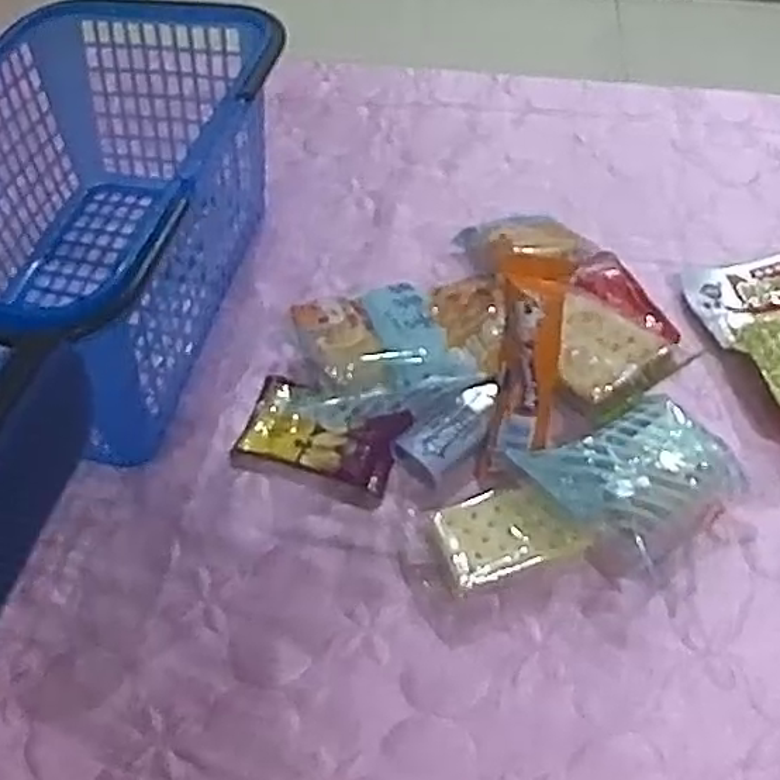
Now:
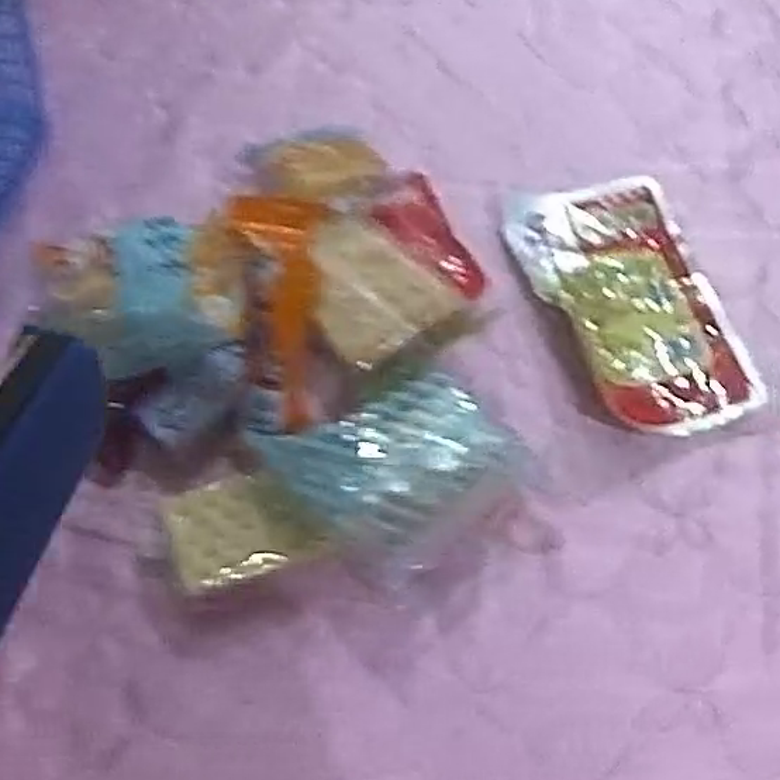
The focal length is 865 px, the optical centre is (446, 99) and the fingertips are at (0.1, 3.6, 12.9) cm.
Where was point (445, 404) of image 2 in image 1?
[667, 427]
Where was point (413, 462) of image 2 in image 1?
[647, 473]
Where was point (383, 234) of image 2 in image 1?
[590, 298]
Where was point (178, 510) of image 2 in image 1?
[442, 523]
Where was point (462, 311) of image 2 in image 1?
[667, 355]
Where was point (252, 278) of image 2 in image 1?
[516, 323]
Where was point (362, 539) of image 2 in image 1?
[609, 538]
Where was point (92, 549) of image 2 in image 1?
[358, 562]
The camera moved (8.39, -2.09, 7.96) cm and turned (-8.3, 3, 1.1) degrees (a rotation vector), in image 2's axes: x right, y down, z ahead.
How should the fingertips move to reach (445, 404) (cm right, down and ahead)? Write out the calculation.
Same point in image 1: (667, 427)
Lens distortion: too large to triangulate
Depth ≈ 29.9 cm
Right of the camera ≈ 0.0 cm
Down from the camera ≈ 11.0 cm
From the fingertips = (right, down, depth) − fingertips = (0.0, 11.0, 29.9) − (0.1, 3.6, 12.9) = (-0.1, 7.4, 17.0) cm
Between the fingers? no
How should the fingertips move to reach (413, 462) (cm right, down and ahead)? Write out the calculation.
Same point in image 1: (647, 473)
Lens distortion: too large to triangulate
Depth ≈ 27.8 cm
Right of the camera ≈ -1.1 cm
Down from the camera ≈ 12.5 cm
From the fingertips = (right, down, depth) − fingertips = (-1.1, 12.5, 27.8) − (0.1, 3.6, 12.9) = (-1.2, 8.9, 14.9) cm
Between the fingers? no
